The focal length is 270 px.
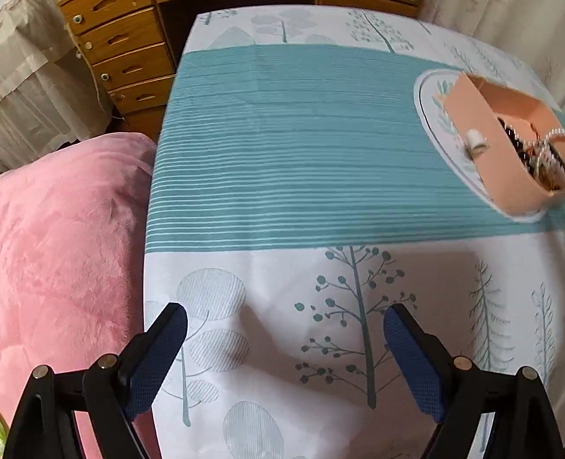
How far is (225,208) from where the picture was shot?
0.177 metres

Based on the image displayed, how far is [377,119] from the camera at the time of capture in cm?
20.6

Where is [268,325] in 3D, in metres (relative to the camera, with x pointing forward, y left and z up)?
(0.152, 0.008, -0.057)

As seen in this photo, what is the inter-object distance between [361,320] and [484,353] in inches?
4.28

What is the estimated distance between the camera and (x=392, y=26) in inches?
10.88

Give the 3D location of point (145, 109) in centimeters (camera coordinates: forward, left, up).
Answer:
(95.7, 58.9, 51.9)

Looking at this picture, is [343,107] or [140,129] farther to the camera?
[140,129]

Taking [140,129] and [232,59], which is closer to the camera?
[232,59]

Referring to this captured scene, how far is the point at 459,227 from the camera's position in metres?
0.173

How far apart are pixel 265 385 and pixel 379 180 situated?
6.25 inches

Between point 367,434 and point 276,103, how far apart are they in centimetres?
25.9

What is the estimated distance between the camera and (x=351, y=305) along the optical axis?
0.510 ft

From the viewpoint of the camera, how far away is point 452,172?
0.622 feet

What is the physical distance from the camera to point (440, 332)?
0.147 metres

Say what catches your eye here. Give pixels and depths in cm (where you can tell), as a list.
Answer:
- pink blanket [37,253]
- box [496,166]: 16.6 cm
- teal-striped tablecloth [293,149]: 19.3 cm

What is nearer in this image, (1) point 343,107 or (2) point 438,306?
(2) point 438,306

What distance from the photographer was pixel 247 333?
150mm

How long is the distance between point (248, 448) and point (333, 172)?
0.196 metres
